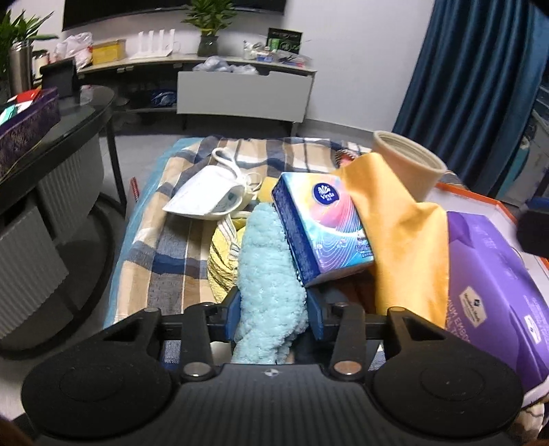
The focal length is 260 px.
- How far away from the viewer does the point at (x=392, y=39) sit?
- That's 43.0in.
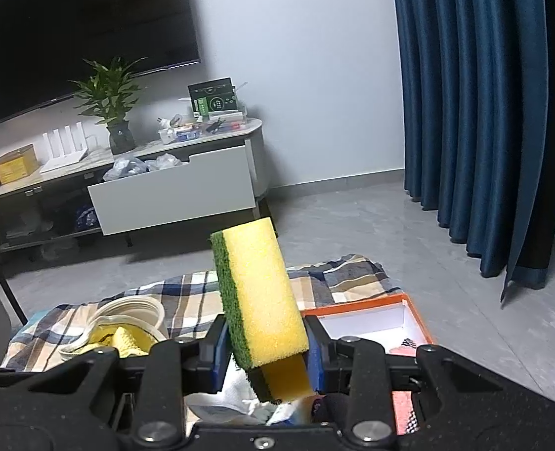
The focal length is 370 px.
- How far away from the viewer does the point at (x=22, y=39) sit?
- That's 47.4in.
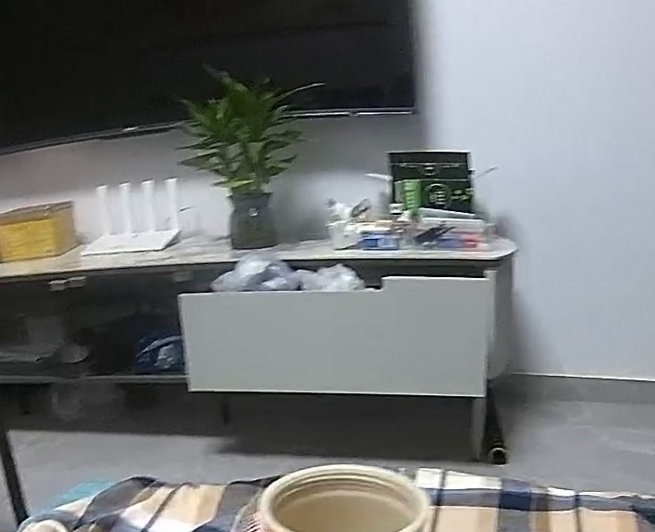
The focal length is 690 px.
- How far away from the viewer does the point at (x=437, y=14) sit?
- That's 61.8in.
